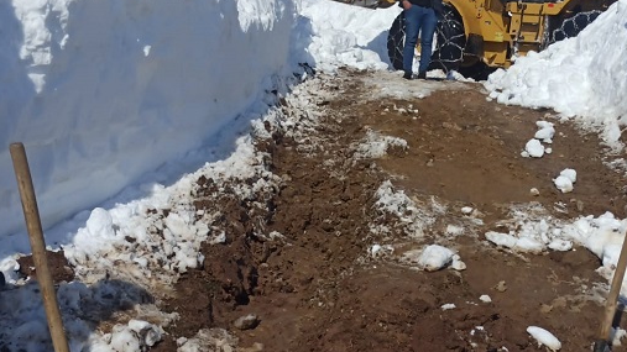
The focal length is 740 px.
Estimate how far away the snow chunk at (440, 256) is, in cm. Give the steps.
Edges: (417, 263), (456, 253)
True size ≈ 29.1 cm
Apparent size = √((456 - 417)² + (263 - 253)²) = 40 px
Depth = focal length × true size / apparent size = 740 × 29.1 / 40 = 538.4 cm
